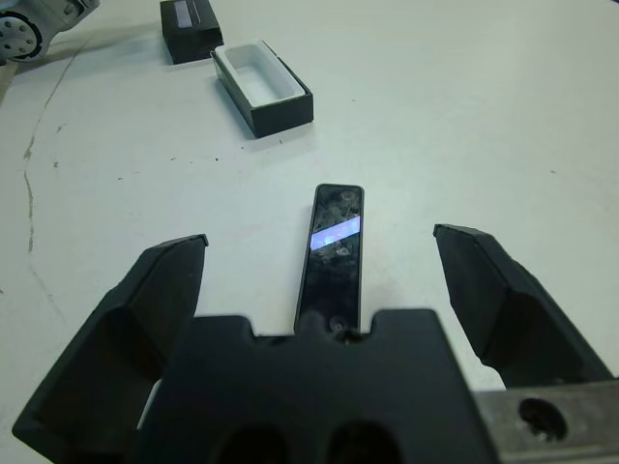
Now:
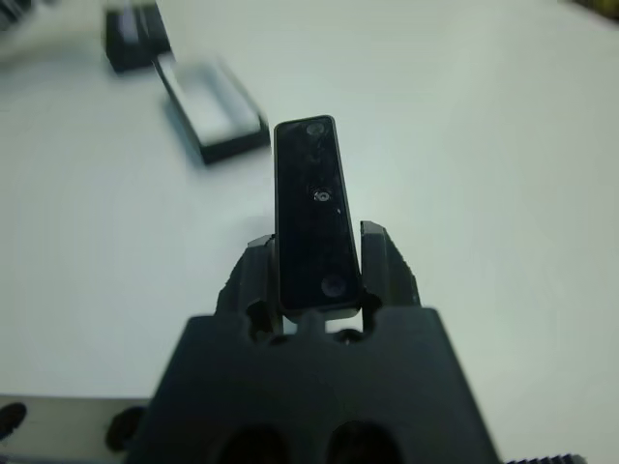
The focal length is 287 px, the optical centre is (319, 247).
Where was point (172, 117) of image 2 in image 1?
[224, 95]
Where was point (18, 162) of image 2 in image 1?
[91, 134]
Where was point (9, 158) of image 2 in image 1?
[82, 130]
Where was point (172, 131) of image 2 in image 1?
[224, 107]
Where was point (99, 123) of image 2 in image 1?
[160, 101]
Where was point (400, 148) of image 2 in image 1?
[439, 115]
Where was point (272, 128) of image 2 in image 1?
[314, 101]
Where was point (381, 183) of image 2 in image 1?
[420, 146]
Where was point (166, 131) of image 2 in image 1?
[219, 107]
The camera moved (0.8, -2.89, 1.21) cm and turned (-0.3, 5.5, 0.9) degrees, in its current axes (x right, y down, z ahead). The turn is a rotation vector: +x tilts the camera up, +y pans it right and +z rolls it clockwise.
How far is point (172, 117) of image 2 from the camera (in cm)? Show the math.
Match in image 1: (224, 95)
Lens distortion: small
With the camera's turn undone = (224, 95) rotated by (0.3, -5.5, -0.9) degrees = (189, 89)
Shift in y = 89 - 117 = -28 px
Pixels from centre = 89 - 247 = -158 px
Depth = (focal length * move down - pixels from centre * move ahead) / shift = (287 * (-2.89) - (-158) * 1.21) / (-28) = (-829.43 - (-191.18)) / (-28) = -638.25 / (-28) = 22.8 cm
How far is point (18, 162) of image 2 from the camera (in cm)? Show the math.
Match in image 1: (91, 134)
Lens distortion: too large to triangulate
Depth: about 19.5 cm
